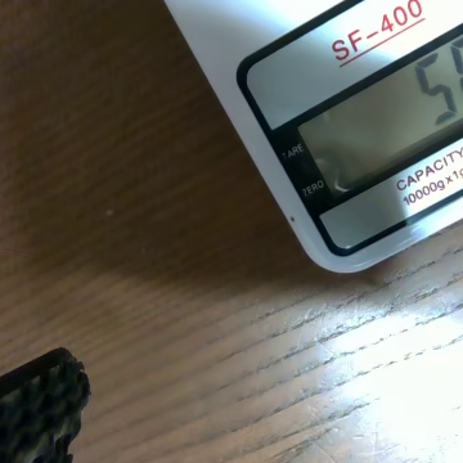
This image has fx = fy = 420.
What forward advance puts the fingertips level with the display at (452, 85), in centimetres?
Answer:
~3.6 centimetres.
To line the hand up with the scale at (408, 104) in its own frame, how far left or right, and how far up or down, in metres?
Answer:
Right 0.032 metres, then up 0.055 metres.
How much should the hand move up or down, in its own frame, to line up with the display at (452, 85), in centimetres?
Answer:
Up 6.0 centimetres.
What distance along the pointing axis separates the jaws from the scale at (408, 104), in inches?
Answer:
~1.4 inches.
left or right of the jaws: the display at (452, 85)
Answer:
Right.
